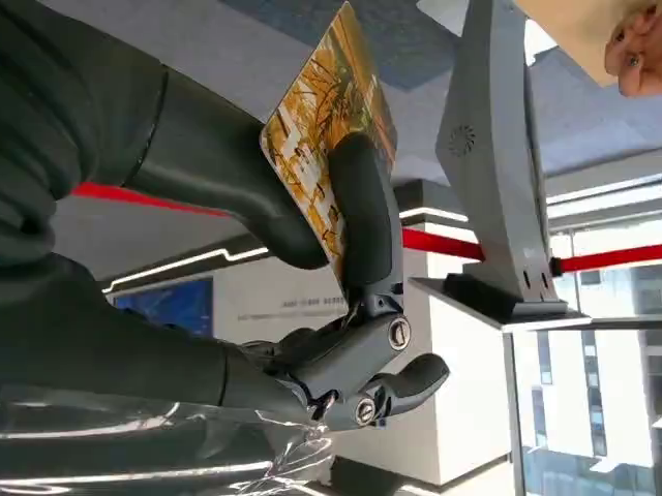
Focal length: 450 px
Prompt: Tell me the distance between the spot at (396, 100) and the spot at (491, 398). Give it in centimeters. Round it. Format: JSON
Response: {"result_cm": 250}

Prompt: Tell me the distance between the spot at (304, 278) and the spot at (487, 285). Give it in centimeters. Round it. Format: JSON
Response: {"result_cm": 308}

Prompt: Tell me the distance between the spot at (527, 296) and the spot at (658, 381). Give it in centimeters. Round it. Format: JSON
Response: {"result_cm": 274}

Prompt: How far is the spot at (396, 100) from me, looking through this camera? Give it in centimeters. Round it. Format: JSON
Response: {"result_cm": 208}

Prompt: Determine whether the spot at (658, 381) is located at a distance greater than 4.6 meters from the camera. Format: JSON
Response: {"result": false}

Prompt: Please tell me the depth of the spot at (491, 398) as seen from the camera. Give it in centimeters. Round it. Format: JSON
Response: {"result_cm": 342}

